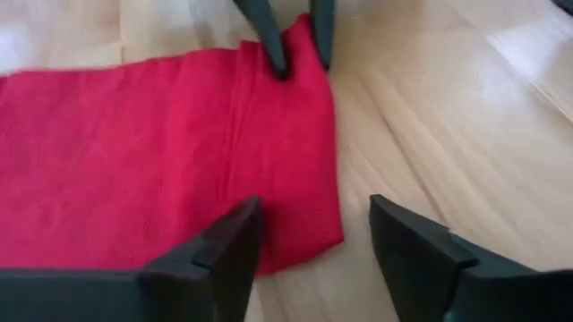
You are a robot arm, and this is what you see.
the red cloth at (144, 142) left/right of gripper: left
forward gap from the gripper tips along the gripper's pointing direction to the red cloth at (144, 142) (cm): 3.7
